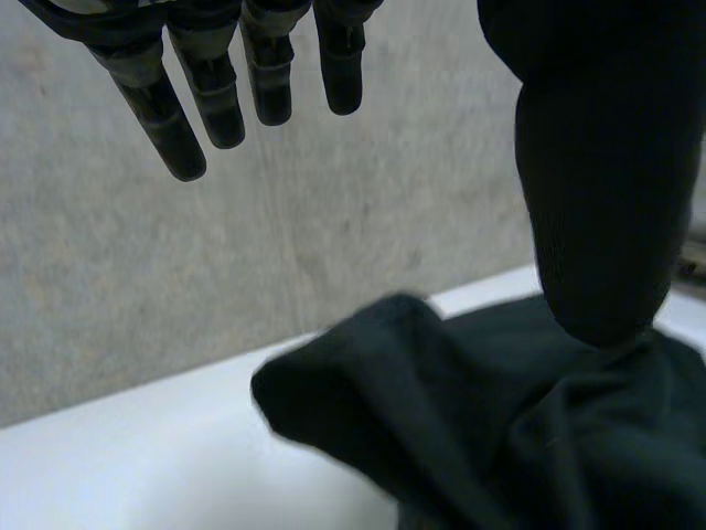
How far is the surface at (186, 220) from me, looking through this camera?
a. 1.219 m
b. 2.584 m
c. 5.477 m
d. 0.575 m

d.

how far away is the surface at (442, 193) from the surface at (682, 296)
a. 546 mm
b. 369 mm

b.

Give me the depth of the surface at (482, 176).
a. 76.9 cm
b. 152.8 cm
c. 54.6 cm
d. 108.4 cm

a.

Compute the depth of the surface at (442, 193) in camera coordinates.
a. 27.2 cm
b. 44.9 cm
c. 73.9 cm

c.

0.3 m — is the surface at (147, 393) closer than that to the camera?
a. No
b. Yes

a.

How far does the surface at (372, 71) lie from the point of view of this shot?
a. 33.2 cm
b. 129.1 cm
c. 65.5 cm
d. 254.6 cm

c.

